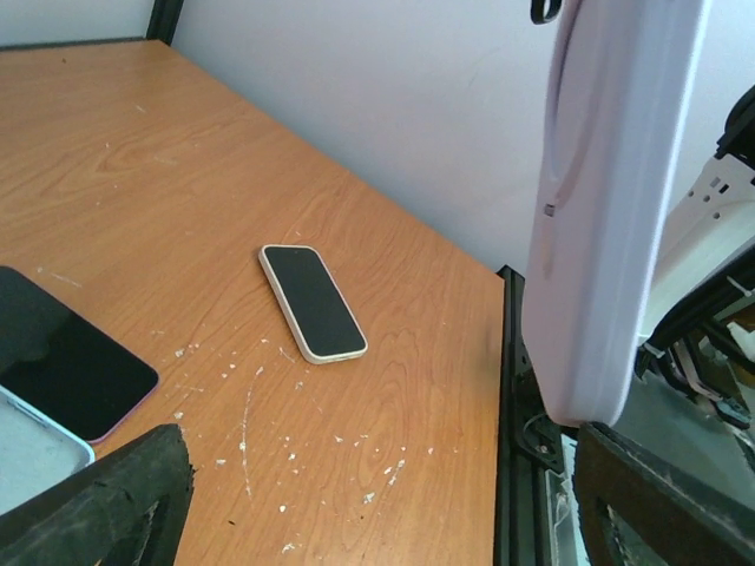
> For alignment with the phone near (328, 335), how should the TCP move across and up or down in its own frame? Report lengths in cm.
5.0 centimeters left / 16.8 centimeters down.
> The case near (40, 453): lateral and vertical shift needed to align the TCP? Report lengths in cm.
20.2 centimeters left / 13.4 centimeters down.
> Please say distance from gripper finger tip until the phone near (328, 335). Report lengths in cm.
36.9 centimeters.
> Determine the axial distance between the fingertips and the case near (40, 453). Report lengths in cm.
13.1 centimeters.
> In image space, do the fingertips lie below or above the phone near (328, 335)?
Below.
